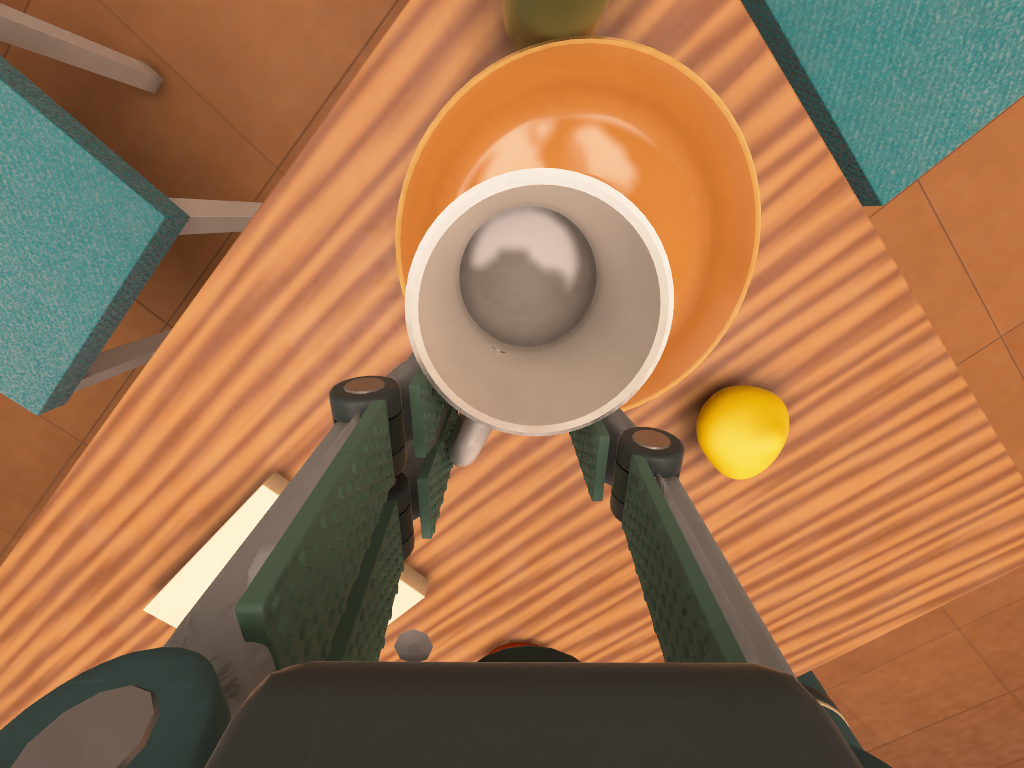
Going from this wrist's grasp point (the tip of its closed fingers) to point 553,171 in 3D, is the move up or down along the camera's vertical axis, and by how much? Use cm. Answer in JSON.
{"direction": "up", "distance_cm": 6.9}

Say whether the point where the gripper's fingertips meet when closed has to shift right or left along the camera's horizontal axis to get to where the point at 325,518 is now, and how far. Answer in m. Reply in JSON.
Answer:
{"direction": "left", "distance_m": 0.032}

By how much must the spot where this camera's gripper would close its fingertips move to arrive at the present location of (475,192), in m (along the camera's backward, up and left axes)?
(0.065, 0.064, 0.009)

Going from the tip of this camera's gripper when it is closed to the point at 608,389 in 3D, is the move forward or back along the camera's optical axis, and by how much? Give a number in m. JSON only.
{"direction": "back", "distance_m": 0.034}

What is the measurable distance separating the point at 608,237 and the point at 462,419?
101 millimetres

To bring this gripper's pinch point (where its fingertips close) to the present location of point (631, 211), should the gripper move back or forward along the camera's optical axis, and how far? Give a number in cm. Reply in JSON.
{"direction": "back", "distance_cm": 6.3}

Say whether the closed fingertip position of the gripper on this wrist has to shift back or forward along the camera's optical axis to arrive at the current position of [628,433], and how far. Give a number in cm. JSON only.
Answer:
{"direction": "back", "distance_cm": 4.6}

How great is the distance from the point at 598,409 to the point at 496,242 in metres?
0.108

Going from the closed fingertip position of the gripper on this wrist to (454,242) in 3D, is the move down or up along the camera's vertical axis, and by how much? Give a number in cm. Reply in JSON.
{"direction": "up", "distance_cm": 6.5}

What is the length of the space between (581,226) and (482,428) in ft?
0.346

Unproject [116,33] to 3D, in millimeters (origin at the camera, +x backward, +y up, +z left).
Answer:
(-884, 765, 863)

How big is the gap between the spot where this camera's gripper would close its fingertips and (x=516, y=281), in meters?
0.072

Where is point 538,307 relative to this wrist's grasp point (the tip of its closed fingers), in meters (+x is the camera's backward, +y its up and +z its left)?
(-0.037, 0.052, -0.014)

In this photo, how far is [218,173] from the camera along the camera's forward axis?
3.239 feet

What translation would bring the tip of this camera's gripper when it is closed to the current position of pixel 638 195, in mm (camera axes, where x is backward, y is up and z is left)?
(-145, 161, -101)

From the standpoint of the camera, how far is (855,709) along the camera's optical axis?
5.833 ft

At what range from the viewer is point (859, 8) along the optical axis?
19.17 inches

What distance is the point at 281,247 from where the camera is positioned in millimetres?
347

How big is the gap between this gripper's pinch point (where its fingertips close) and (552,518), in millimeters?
318

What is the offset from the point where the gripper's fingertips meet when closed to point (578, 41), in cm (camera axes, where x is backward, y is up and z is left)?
(-6.8, 21.8, -4.1)
